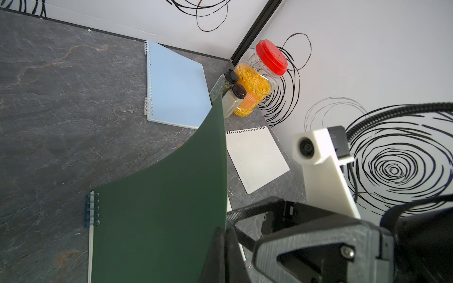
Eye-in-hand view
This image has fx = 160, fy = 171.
Input: If the wrist camera rolled 180 degrees about its lens axis, on which side of the corn-flake jar would the light blue notebook appear, left or right?
Output: right
Input: Is the white spiral notepad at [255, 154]'s pixel column index in the image higher than the light blue notebook's?
Output: yes
